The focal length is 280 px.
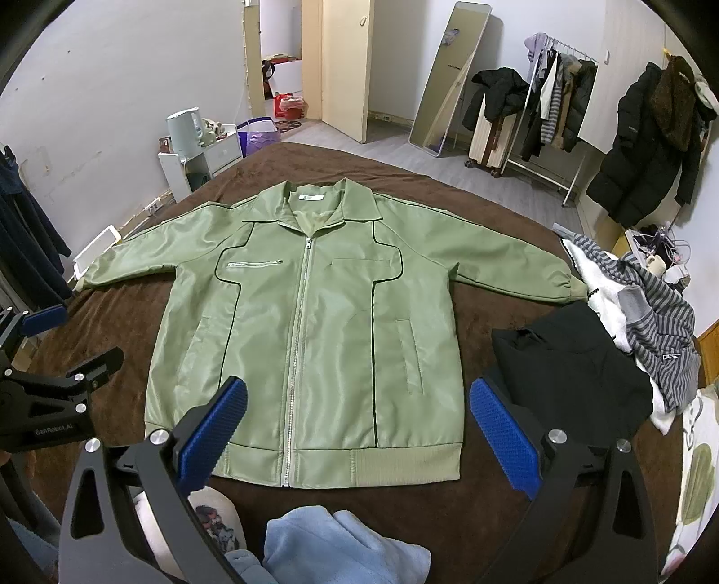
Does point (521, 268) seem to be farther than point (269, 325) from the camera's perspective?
Yes

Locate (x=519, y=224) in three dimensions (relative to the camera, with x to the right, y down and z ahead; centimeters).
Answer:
(44.2, -20.5, 65.6)

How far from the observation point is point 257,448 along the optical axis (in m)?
0.32

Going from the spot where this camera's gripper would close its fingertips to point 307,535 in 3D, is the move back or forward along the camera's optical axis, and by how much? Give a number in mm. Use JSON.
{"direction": "forward", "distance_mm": 83}

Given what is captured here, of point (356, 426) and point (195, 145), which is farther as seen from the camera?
point (195, 145)

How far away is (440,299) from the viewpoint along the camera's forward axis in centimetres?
47.7

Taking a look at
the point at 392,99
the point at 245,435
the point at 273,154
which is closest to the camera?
the point at 245,435

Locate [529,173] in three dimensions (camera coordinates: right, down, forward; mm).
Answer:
(1389, -1029, 1788)

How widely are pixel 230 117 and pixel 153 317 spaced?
166.5cm

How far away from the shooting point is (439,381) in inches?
15.61

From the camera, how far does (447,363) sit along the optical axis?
0.41 m

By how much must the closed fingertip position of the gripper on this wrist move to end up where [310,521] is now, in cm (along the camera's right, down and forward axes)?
(-5.3, 20.0, 9.5)

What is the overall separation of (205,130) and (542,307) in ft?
5.30

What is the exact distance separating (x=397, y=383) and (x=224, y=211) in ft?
1.83

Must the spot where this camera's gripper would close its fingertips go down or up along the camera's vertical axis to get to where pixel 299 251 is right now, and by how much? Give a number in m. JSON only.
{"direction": "up", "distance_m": 0.134}

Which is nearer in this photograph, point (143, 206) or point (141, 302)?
point (141, 302)

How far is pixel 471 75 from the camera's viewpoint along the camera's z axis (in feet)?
4.77

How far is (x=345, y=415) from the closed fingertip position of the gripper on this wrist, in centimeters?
26.1

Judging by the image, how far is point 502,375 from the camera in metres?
0.38

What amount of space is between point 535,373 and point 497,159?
1891 mm

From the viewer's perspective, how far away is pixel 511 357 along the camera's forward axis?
36.8 centimetres

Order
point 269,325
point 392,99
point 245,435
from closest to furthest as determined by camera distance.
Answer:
point 245,435 < point 269,325 < point 392,99

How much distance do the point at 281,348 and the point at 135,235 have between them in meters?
0.55

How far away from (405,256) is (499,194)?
4.978ft

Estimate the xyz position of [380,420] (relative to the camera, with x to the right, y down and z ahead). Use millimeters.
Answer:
(30, 167, 359)

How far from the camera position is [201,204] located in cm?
63.9

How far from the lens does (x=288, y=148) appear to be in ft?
2.76
